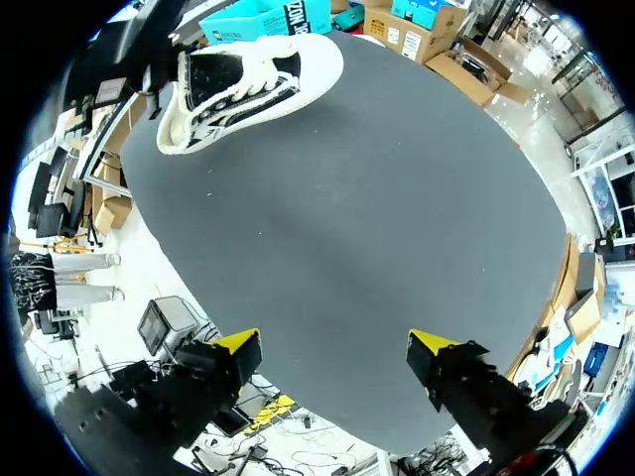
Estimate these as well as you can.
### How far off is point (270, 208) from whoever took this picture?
11.5 in.

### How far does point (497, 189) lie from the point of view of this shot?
11.1 in.

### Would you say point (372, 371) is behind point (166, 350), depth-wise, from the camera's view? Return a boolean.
False

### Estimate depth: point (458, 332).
10.6 in.

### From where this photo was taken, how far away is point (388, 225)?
11.2 in.

